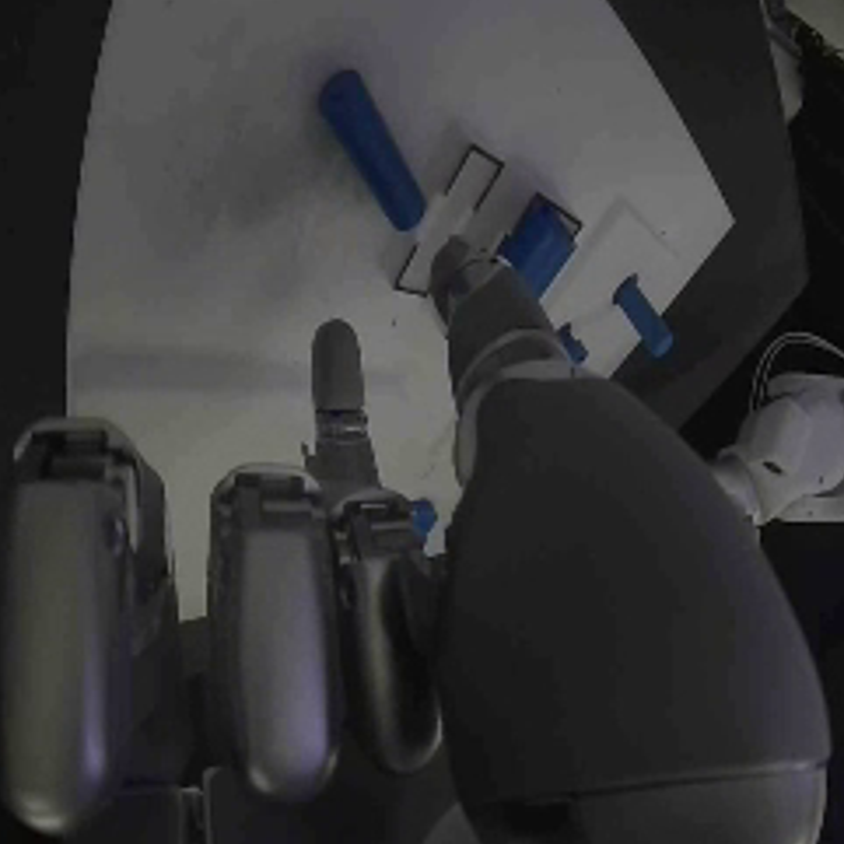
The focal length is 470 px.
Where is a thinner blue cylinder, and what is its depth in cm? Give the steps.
Location: (348, 103)
Opposite edges: (333, 79), (411, 224)
Size in pixels = √((411 - 333)² + (224 - 79)²) = 165 px
Actual size ≈ 4.8 cm
Depth = focal length × actual size / size in pixels = 470 × 4.8 / 165 = 13.7 cm
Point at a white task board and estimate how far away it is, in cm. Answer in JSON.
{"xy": [208, 113], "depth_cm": 11.7}
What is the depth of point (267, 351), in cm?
19.2
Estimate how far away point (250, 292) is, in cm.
16.9
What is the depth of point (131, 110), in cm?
10.3
